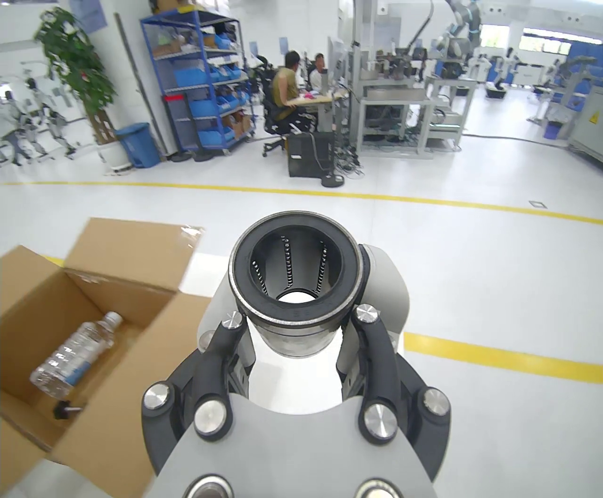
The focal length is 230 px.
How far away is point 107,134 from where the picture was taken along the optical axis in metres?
3.027

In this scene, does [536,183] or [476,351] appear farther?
[536,183]

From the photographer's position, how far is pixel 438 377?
37.59 inches

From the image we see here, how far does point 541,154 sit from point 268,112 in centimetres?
355.5

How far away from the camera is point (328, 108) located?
258.3 cm

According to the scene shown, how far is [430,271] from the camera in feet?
4.565

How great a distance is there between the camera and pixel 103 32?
243.6 centimetres

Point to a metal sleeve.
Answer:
(291, 329)

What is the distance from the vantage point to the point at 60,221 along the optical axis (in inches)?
89.34

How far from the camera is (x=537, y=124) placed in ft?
11.077

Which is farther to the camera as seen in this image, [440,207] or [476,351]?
[440,207]

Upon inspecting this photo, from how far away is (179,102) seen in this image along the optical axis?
3.057 meters

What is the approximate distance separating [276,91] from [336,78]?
77.7 centimetres

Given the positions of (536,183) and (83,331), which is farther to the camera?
(536,183)

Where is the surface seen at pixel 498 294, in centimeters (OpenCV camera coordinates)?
(113.6, 25.3, 122.6)

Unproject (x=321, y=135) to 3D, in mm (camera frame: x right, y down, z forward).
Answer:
(273, -1194, 2392)

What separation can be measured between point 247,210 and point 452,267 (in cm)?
167.6

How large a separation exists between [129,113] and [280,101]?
6.914 feet
